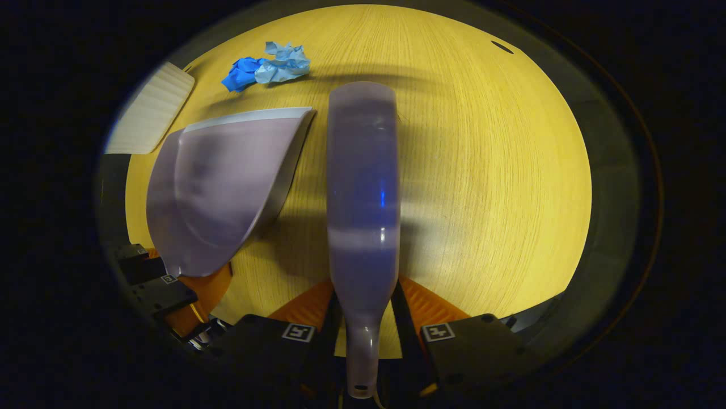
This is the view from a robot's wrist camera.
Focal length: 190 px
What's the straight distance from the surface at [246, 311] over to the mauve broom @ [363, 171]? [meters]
They're about 0.243 m apart.
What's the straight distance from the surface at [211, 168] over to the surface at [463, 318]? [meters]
They're about 0.274 m apart.
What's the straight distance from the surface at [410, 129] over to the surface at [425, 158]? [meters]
They're about 0.031 m apart.
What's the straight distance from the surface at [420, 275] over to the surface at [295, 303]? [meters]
They're about 0.106 m apart.
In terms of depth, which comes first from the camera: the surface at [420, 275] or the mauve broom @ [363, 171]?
Looks like the mauve broom @ [363, 171].
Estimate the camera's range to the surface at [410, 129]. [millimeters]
134 mm.
